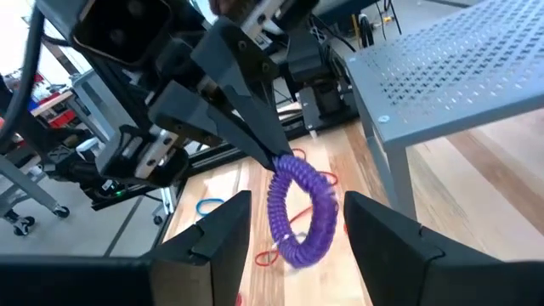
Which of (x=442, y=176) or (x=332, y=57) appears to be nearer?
(x=442, y=176)

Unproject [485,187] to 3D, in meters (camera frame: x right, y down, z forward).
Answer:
(0.250, 0.039, 0.320)

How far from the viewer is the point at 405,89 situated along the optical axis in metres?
0.262

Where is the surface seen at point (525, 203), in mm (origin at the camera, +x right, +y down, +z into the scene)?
(266, 52, 287)

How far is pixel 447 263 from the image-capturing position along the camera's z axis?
0.054 metres

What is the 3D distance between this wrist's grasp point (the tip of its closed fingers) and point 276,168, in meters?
0.027

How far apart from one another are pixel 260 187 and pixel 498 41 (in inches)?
14.83

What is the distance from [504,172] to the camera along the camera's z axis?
12.72 inches

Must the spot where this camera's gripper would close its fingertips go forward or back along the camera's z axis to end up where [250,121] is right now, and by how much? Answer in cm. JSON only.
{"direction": "forward", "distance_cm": 3.2}

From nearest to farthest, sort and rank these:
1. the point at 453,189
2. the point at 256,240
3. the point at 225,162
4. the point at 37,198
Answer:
the point at 453,189
the point at 256,240
the point at 225,162
the point at 37,198

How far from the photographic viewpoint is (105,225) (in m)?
2.411

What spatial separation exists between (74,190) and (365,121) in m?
3.959

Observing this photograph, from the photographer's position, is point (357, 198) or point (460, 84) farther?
point (460, 84)

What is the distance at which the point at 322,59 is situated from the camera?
0.476 m

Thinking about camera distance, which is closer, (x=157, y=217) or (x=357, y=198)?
(x=357, y=198)

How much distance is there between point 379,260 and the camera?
3.04 inches

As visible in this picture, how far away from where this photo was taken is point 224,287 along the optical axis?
0.070 m

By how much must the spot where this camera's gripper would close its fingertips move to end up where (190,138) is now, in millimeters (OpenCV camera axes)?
(-60, -28, 60)

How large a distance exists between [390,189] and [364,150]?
0.103 meters

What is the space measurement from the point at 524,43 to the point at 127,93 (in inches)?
22.70

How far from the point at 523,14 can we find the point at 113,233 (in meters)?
2.639

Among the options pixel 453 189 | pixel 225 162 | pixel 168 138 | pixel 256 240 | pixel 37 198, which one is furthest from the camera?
pixel 37 198

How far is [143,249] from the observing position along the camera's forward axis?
75.70 inches

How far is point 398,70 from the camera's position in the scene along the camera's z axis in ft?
0.973

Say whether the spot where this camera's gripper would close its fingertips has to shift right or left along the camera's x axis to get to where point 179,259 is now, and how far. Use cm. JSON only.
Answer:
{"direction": "left", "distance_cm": 2.9}

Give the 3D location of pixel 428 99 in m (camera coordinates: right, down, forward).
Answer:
(0.135, -0.047, 0.235)

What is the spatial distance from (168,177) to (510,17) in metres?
0.375
